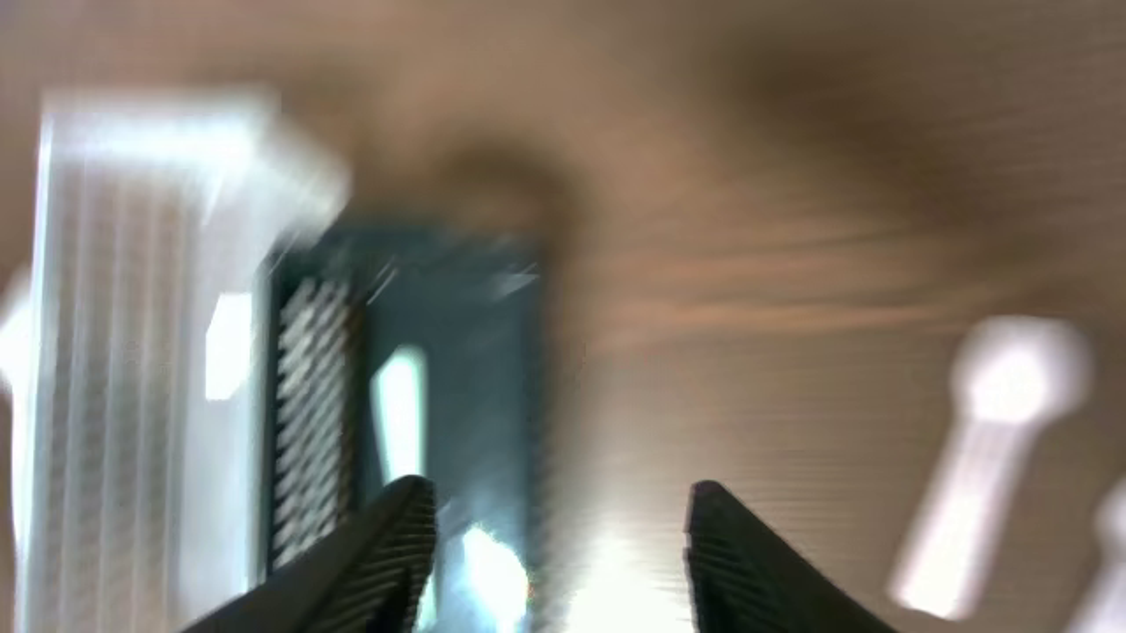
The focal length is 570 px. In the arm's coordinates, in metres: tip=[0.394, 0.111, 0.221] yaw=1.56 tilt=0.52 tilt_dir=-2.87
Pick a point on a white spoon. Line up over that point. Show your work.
White spoon: at (1017, 380)
Going straight down, the gripper lands at: (622, 402)
Offset right in the picture: about 0.205 m
Offset up in the picture: about 0.015 m
Picture right, in the arm's axes = (cos(yaw), sin(yaw)) = (cos(1.56), sin(1.56)) = (0.011, 1.000)
Picture up, in the arm's axes = (-sin(yaw), cos(yaw)) = (-1.000, 0.011)
Move = offset right * picture right + offset up * picture up = 0.205 * (0.011, 1.000) + 0.015 * (-1.000, 0.011) = (-0.013, 0.205) m
Target = tip + move = (0.394, 0.111) + (-0.013, 0.205) = (0.381, 0.316) m
Length of the move = sqrt((-0.013)^2 + 0.205^2) = 0.205 m
Lined up to begin with (within 0.02 m)? 0.205 >= 0.02, so no
